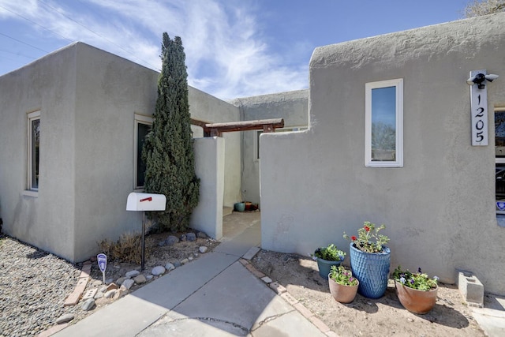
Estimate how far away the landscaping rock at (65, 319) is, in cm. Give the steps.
Edges: (56, 320), (74, 316)
Actual size ~ 31.4 cm
Size in pixels = sqrt((74 - 56)**2 + (320 - 316)**2) = 18 px
Focal length ~ 210 px
Depth = focal length * actual size / size in pixels = 210 * 31.4 / 18 = 366.3 cm
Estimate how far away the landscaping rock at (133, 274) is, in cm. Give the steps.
Edges: (125, 276), (139, 271)
Actual size ~ 34.2 cm
Size in pixels = sqrt((139 - 125)**2 + (276 - 271)**2) = 15 px
Depth = focal length * actual size / size in pixels = 210 * 34.2 / 15 = 478.8 cm
